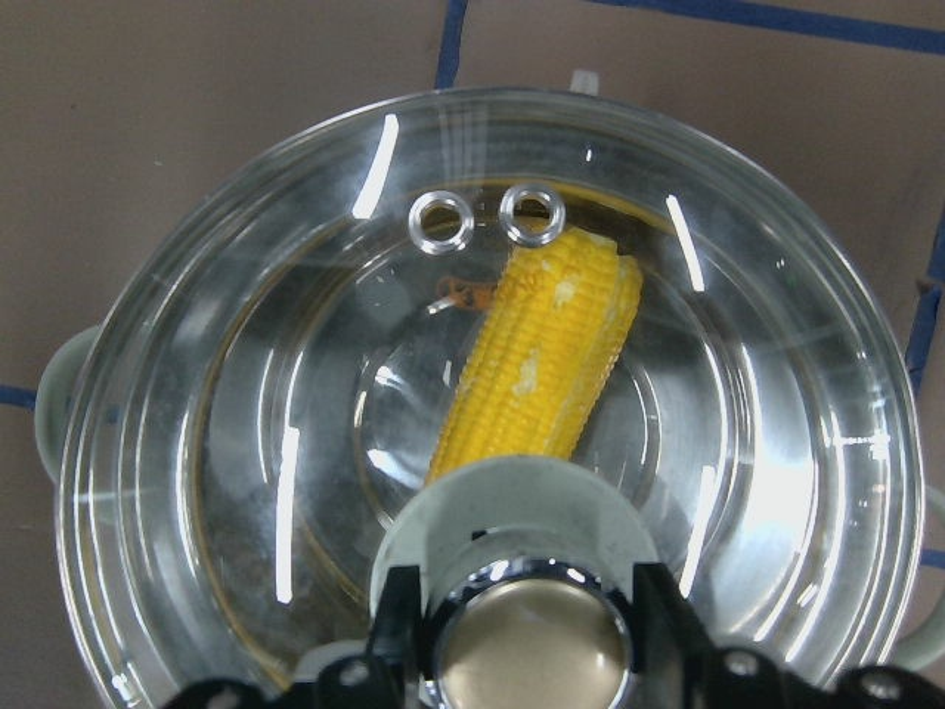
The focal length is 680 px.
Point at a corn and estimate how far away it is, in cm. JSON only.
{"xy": [566, 302], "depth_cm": 23.2}
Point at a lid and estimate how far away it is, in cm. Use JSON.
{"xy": [267, 392], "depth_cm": 24.8}
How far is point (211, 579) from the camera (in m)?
0.229
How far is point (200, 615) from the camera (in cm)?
22.5
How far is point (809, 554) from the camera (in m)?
0.218
